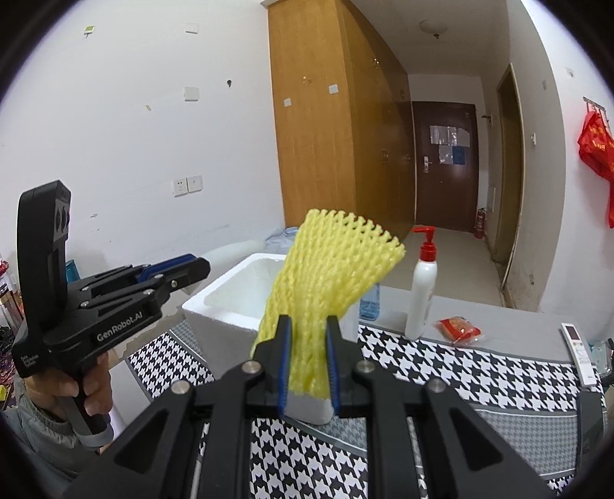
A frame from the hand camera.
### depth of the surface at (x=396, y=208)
roughly 7.9 ft

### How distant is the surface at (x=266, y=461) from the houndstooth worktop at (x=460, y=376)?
roughly 1.0 ft

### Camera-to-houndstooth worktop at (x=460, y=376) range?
roughly 0.9 ft

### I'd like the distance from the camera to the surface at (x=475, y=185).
roughly 9.1 ft

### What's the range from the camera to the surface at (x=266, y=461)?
roughly 0.7 ft

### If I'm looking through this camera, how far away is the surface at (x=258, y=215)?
roughly 5.1 ft

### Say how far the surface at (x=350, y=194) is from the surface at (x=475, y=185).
roughly 9.1 ft

